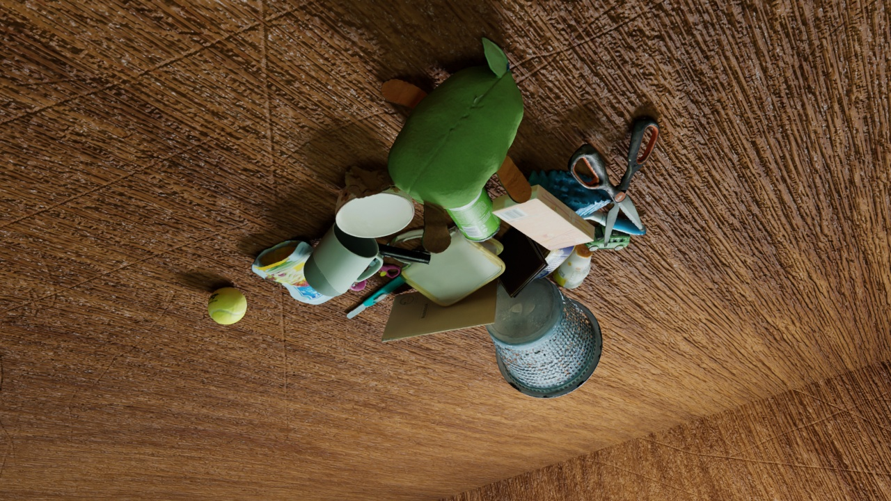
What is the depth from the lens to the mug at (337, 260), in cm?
102.4
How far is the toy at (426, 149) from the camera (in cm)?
76.2
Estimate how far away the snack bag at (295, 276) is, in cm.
110.7
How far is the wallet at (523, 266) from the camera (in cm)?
112.4
